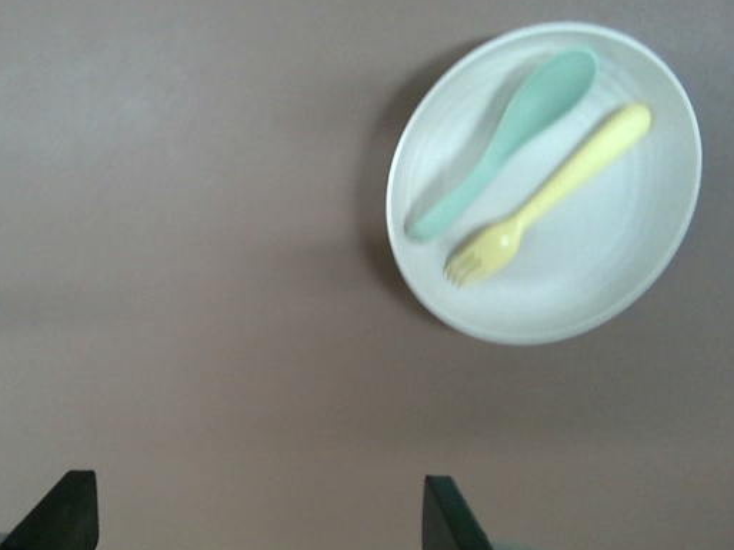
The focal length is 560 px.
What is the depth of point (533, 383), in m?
0.42
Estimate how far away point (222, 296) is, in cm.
38.8
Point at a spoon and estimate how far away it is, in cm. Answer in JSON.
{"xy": [559, 83], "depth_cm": 33.4}
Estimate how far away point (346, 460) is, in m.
0.43
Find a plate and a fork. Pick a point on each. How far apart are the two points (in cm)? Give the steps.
Plate: pixel (597, 252), depth ~ 38.3 cm
Fork: pixel (486, 252), depth ~ 37.2 cm
Difference in the image plane ~ 8.2 cm
Depth difference = 38.3 - 37.2 = 1.1 cm
Straight-line distance = sqrt(difference in the image plane**2 + depth difference**2) = sqrt(8.2**2 + 1.1**2) = 8.3 cm
